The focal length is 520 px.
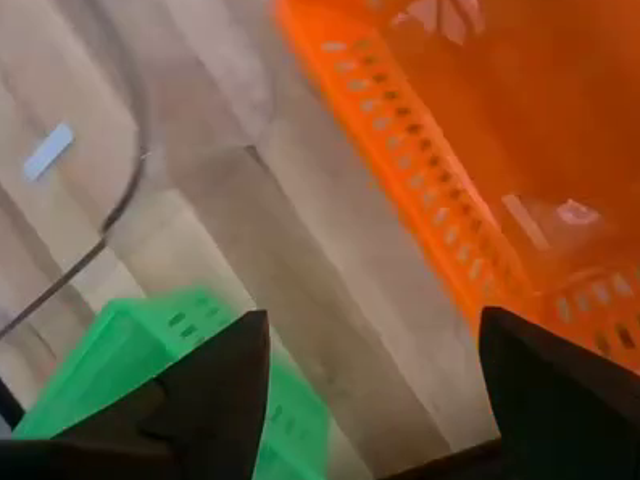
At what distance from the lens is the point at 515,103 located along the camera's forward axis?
192 millimetres

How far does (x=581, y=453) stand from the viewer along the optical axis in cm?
7.0

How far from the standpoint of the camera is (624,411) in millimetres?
63

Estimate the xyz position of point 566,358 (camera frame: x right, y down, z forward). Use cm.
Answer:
(3.8, 1.8, 7.9)

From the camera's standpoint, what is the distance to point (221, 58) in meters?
0.224

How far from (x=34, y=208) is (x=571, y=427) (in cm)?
28.4

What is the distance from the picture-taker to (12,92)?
0.263 meters

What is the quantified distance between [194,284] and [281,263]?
0.050 meters

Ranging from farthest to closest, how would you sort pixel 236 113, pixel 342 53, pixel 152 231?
pixel 152 231 > pixel 236 113 > pixel 342 53

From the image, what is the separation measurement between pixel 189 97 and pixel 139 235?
7.7 centimetres

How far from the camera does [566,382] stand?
7.3cm

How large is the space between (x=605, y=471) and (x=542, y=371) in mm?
17

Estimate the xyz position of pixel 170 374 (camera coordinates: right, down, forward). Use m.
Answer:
(-0.021, 0.019, 0.075)

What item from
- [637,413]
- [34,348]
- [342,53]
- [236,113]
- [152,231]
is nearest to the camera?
[637,413]

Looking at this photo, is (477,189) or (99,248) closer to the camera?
(477,189)

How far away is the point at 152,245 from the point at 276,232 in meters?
0.069

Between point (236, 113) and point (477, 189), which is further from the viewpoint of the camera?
point (236, 113)

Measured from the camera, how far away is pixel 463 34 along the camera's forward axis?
0.191m

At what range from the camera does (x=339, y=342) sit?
24.9 cm

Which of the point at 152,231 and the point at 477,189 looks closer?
the point at 477,189

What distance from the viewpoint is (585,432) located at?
69 mm

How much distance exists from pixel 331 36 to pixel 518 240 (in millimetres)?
108

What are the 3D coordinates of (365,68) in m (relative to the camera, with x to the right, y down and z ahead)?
(0.016, -0.059, 0.179)
